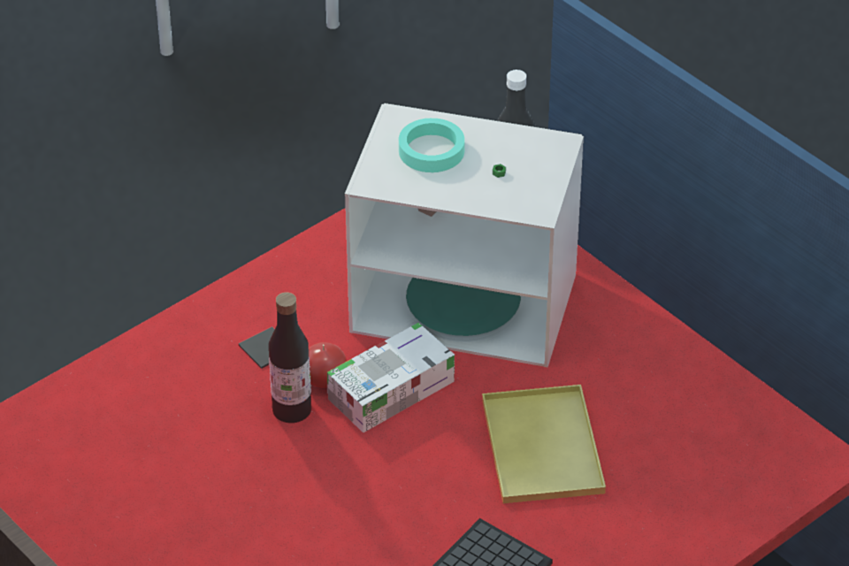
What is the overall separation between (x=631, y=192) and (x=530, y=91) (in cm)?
116.8

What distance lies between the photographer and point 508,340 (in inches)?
153.75

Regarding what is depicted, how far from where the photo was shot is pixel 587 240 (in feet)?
14.785

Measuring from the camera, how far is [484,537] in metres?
3.595

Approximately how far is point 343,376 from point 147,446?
313 millimetres

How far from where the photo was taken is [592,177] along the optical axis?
14.442 feet

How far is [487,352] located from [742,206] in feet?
1.736

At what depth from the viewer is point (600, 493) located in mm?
3676

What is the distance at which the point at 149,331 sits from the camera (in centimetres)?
392.9

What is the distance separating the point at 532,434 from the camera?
376.1 centimetres

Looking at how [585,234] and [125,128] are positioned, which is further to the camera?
[125,128]

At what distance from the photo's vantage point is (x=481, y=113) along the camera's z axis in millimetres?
5406

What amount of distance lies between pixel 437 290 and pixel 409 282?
0.046m

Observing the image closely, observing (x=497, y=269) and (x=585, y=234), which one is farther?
(x=585, y=234)

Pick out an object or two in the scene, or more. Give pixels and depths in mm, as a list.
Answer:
- bottle (289, 364): 3697 mm

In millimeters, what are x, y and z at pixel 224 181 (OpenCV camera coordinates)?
(-421, -213, 5244)

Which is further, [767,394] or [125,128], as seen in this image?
[125,128]

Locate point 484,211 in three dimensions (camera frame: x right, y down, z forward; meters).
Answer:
(0.088, -0.105, 3.697)
